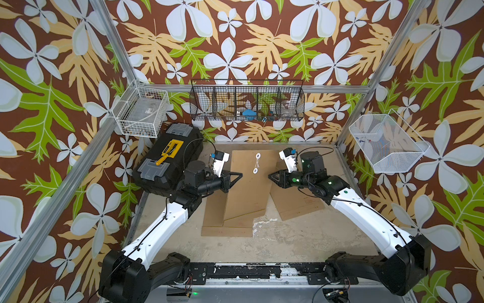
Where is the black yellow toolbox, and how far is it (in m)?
(156, 173), 0.857 m
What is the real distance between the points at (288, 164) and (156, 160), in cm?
61.6
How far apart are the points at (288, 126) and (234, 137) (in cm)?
36.4
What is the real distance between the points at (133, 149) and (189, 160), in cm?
28.3
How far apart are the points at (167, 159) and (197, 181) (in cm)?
39.9
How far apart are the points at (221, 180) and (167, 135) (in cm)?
54.6
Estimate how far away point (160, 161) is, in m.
0.88
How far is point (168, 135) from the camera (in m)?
1.02
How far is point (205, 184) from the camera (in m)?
0.64
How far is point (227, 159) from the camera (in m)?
0.67
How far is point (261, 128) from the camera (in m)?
1.18
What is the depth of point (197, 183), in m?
0.60
